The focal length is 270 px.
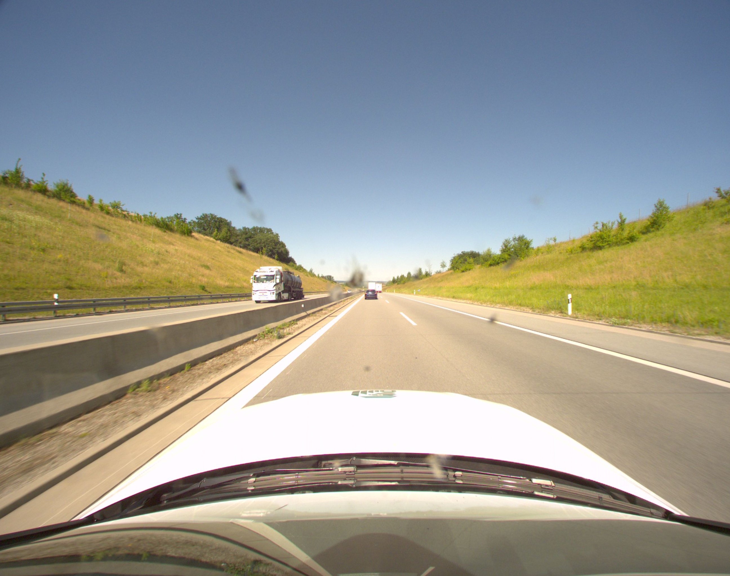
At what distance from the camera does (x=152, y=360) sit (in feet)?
14.7

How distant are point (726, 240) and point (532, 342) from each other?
16.6 meters

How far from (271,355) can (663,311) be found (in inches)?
542

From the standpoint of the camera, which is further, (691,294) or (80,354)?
(691,294)

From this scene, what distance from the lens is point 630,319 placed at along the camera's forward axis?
1092cm

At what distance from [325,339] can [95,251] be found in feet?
108

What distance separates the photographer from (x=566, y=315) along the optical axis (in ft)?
45.2

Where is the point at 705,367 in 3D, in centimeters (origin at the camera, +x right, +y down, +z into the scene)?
(607, 145, 494)

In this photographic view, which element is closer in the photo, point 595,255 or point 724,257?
point 724,257

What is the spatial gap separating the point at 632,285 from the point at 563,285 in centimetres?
487

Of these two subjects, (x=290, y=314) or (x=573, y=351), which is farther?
(x=290, y=314)

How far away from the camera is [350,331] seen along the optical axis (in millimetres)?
9747

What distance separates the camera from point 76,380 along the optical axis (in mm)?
3361

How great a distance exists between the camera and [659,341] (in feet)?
24.3

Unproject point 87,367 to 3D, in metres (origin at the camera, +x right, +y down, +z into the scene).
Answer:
(-3.65, 1.03, 3.53)

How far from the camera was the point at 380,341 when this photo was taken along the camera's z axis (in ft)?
25.8

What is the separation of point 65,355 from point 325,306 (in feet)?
55.7

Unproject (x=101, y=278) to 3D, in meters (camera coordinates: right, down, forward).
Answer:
(-21.51, -0.61, 21.88)

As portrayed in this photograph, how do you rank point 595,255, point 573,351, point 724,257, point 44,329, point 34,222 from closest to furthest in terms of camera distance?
1. point 573,351
2. point 44,329
3. point 724,257
4. point 595,255
5. point 34,222

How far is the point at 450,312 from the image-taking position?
53.7ft

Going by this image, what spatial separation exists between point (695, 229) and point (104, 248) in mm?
51228

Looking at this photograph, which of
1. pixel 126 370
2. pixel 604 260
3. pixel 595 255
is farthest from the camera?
pixel 595 255

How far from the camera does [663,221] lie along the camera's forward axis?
70.0 feet
